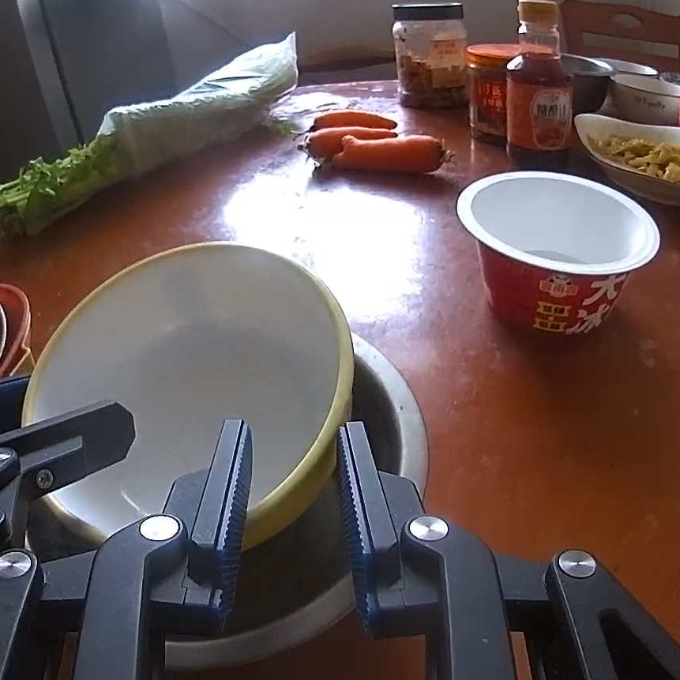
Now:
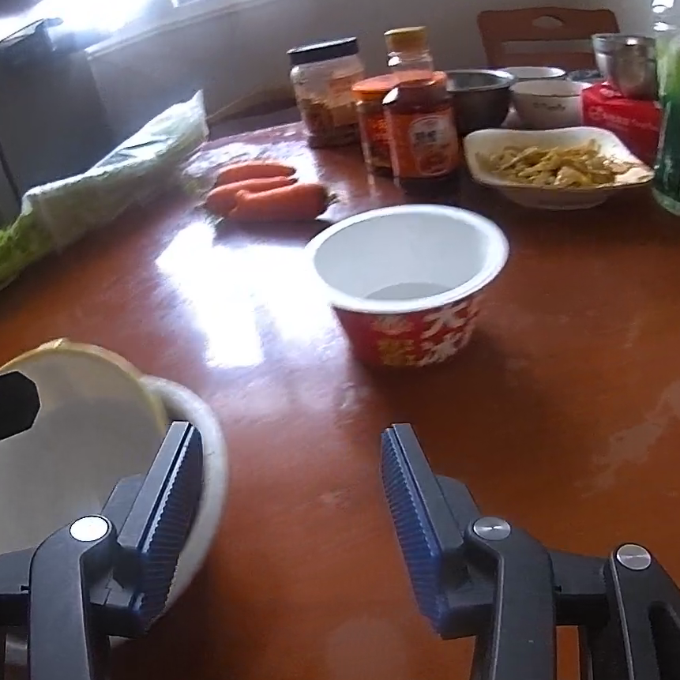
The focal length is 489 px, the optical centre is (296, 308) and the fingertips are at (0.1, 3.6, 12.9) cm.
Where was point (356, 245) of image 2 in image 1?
[510, 202]
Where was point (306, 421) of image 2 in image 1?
[455, 378]
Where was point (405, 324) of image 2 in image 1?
[572, 287]
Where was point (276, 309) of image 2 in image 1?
[386, 261]
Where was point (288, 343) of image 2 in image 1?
[407, 297]
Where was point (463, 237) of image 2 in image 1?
[615, 213]
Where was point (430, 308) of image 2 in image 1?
[599, 275]
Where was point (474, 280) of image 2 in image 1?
[634, 256]
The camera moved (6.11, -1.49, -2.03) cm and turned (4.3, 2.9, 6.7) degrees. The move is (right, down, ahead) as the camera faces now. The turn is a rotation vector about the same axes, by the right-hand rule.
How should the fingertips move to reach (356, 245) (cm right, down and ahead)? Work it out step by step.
Same point in image 1: (510, 202)
Lens distortion: too large to triangulate
Depth ~ 29.0 cm
Right of the camera = (x - centre x) * depth / focal length = (356 - 296) * 29.0 / 489 = 3.6 cm
Down from the camera = (y - centre y) * depth / focal length = (245 - 308) * 29.0 / 489 = -3.7 cm
Offset = (right, down, depth) - fingertips = (3.6, -3.7, 29.0) - (0.1, 3.6, 12.9) = (3.5, -7.3, 16.1) cm
Between the fingers? no
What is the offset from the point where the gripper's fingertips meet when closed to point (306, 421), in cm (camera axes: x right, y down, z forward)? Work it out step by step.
Same point in image 1: (455, 378)
Lens distortion: small
With the camera's turn undone = (455, 378) rotated by (-4.3, -2.9, -6.7) degrees = (439, 397)
Shift in x = 439 - 306 = 133 px
Pixels from centre = 439 - 296 = 143 px
Depth = (focal length * move right - pixels from centre * move ahead) / shift = (489 * 6.11 - 143 * (-2.03)) / 133 = (2987.79 - (-290.29)) / 133 = 3278.08 / 133 = 24.6 cm
Right of the camera = (x - centre x) * depth / focal length = (306 - 296) * 24.6 / 489 = 0.5 cm
Down from the camera = (y - centre y) * depth / focal length = (421 - 308) * 24.6 / 489 = 5.7 cm
Offset = (right, down, depth) - fingertips = (0.5, 5.7, 24.6) - (0.1, 3.6, 12.9) = (0.4, 2.1, 11.7) cm
Between the fingers? no
